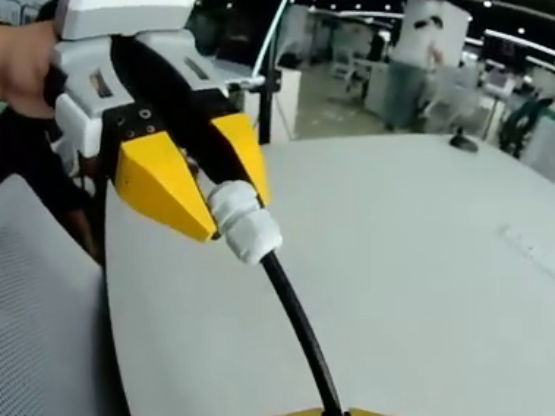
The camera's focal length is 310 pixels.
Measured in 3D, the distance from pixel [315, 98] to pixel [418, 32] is 1.80 meters.
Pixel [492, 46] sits 2.65 meters from the camera.
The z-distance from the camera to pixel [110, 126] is 0.11 meters.
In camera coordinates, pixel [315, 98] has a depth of 4.39 meters.
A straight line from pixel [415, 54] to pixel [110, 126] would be 3.82 meters long.
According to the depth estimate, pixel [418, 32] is 3.02 meters from the camera.
